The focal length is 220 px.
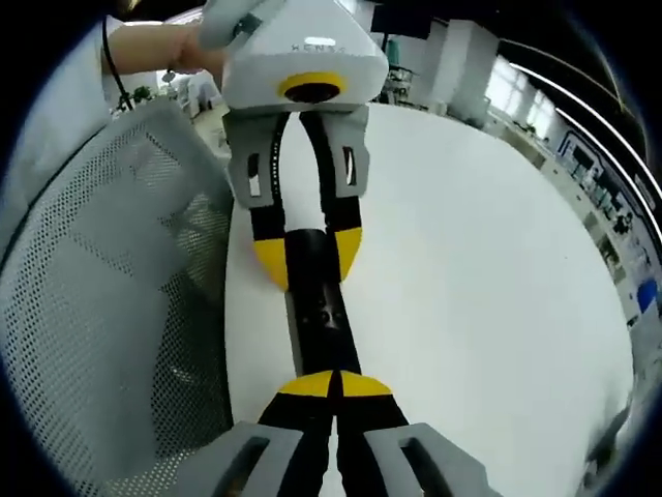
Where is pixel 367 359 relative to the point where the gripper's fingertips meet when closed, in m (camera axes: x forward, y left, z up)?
(0.022, -0.015, -0.014)

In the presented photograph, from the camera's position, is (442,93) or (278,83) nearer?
(278,83)

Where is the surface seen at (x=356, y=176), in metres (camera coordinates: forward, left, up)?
(0.143, -0.017, 0.062)

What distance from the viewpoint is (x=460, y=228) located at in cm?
24.3

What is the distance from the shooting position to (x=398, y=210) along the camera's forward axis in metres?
0.246

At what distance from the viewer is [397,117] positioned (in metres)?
0.496

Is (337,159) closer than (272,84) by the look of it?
No

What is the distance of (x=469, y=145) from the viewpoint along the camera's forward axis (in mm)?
468

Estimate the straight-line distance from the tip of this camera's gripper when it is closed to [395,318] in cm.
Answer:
6.0

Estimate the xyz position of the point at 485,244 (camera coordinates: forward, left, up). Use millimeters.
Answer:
(232, -199, 27)

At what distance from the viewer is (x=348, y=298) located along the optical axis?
0.177 m

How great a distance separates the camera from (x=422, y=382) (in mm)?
141

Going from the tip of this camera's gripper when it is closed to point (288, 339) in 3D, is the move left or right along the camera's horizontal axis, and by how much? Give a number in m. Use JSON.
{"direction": "left", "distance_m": 0.044}

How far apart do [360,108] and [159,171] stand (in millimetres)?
198

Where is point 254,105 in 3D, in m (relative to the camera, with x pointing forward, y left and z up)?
(0.085, 0.040, 0.082)

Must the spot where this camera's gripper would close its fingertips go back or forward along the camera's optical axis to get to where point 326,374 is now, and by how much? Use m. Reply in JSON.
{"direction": "back", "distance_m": 0.026}

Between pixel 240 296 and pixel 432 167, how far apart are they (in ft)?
1.183

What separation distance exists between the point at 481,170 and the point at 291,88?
489mm

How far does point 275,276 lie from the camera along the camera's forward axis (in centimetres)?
16.6

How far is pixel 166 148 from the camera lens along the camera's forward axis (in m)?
0.158

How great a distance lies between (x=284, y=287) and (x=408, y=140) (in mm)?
410

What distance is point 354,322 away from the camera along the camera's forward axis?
0.166 m

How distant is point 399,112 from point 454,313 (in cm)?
65.0

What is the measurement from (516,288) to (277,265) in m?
0.273

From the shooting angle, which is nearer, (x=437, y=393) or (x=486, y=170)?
(x=437, y=393)

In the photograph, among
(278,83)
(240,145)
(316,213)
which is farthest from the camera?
(316,213)

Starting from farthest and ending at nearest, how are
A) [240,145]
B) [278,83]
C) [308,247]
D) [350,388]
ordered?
[308,247], [240,145], [350,388], [278,83]
